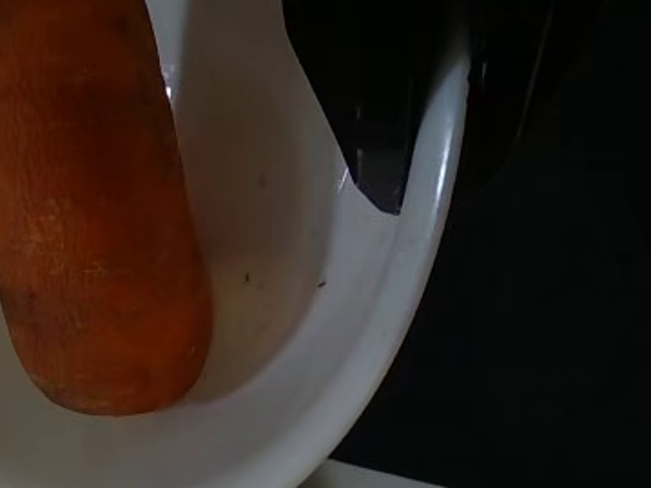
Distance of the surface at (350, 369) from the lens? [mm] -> about 95 millimeters
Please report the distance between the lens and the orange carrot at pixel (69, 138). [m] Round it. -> about 0.11 meters
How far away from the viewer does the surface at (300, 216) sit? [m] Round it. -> about 0.15 meters
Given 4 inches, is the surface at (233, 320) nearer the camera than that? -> no
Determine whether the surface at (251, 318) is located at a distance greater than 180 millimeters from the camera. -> no
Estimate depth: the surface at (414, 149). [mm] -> about 76 millimeters
